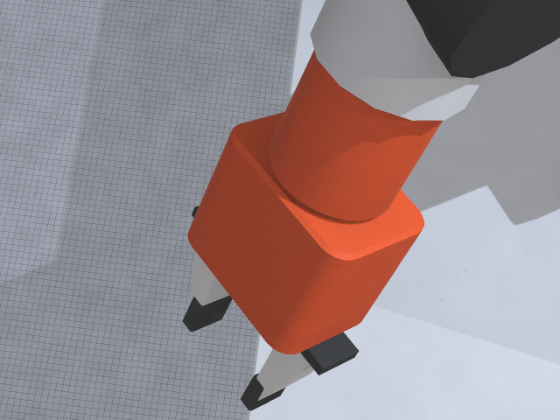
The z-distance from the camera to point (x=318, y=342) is 42.2 cm.
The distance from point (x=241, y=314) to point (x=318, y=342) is 126.4 cm.
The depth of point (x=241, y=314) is 167.8 cm.
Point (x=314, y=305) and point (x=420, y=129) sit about 8.3 cm from each other.
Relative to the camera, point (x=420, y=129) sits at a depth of 35.3 cm.
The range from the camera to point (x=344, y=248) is 37.5 cm.
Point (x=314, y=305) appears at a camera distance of 39.1 cm.
